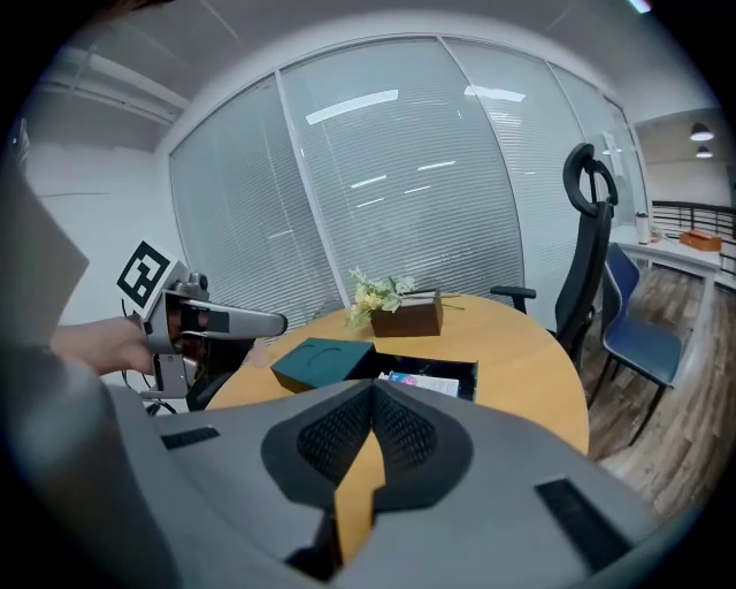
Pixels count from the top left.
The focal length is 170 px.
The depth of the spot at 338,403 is 3.0 inches.
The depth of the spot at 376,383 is 3.9 inches.
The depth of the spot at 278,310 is 39.9 inches.
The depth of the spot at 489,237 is 32.4 inches.
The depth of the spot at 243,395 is 16.1 inches.
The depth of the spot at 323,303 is 39.0 inches.
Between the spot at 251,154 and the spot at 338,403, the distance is 52.1 inches.
